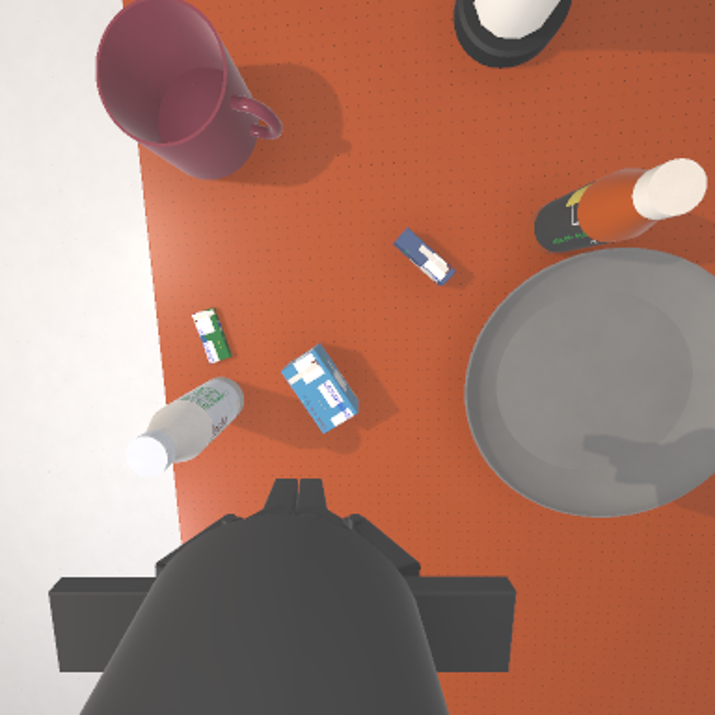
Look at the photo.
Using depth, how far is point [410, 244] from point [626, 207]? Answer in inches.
6.1

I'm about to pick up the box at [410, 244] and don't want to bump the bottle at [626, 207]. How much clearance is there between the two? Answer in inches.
3.0

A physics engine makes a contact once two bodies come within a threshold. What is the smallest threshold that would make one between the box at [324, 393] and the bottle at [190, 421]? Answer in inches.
2.4

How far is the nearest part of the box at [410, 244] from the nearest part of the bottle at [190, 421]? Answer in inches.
8.3

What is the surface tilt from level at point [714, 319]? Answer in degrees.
30

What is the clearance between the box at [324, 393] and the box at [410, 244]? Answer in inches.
4.6

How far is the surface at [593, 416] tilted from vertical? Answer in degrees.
90

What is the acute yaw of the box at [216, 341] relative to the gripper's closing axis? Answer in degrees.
72

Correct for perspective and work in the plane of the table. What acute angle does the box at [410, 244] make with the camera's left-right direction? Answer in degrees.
42

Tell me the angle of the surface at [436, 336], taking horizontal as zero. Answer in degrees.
0

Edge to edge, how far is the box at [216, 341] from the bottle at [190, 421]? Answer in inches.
0.6

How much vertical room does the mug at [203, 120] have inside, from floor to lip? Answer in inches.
3.4

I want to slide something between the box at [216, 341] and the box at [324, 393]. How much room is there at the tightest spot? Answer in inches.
2.4

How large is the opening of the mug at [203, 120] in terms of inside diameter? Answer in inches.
3.7

